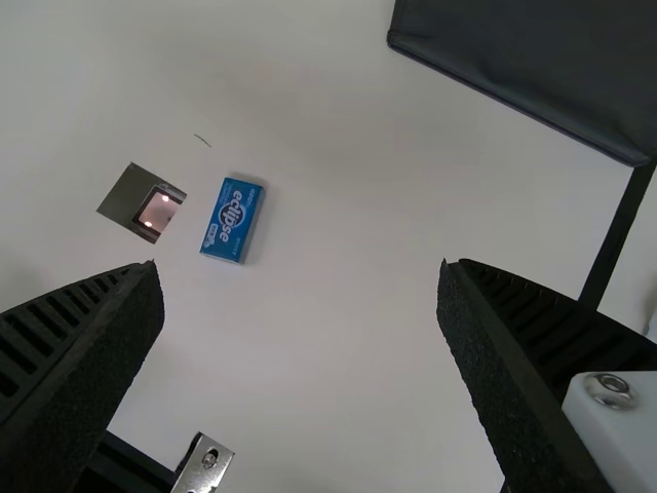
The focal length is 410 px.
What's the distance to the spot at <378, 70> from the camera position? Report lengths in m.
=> 0.439
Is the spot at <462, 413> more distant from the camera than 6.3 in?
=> Yes
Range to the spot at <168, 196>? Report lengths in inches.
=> 15.9
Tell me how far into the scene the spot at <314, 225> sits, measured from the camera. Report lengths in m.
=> 0.401
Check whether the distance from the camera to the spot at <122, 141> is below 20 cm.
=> No
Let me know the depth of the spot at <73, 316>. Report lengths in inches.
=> 3.4
